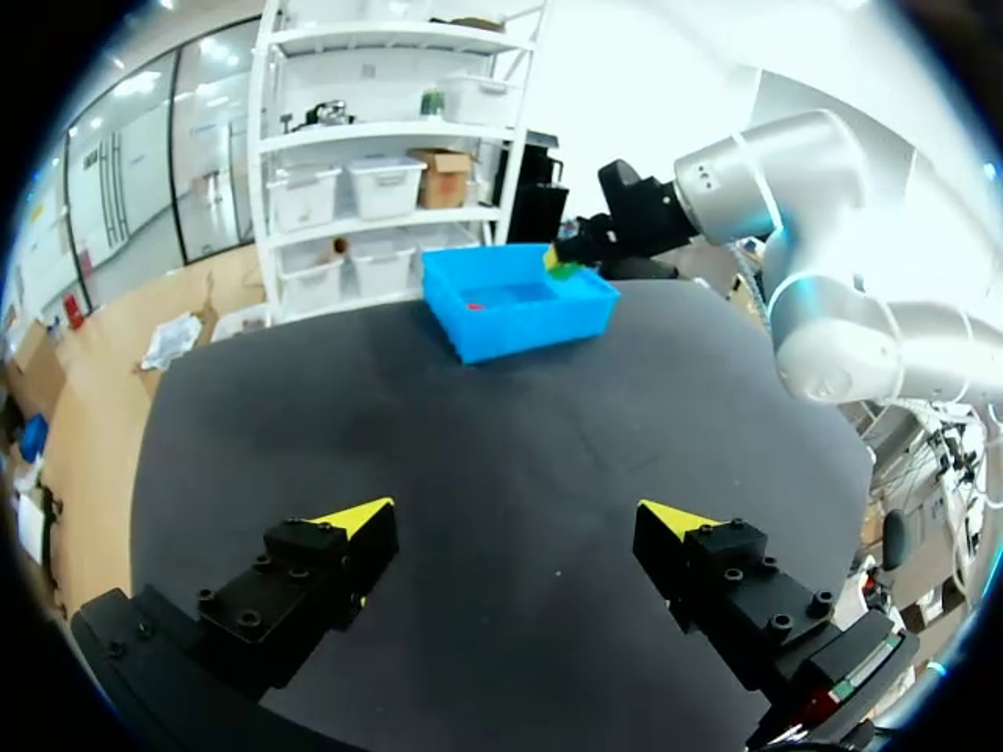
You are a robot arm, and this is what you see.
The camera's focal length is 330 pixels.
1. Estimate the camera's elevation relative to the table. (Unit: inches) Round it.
10
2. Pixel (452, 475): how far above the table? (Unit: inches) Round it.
0
